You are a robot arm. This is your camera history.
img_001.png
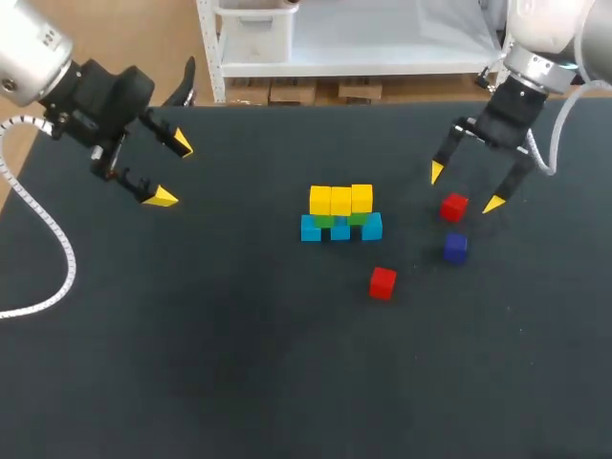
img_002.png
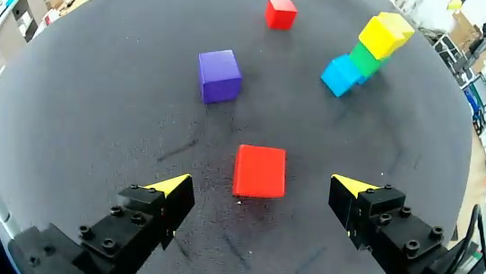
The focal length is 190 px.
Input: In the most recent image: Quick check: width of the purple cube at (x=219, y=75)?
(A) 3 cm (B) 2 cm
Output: A
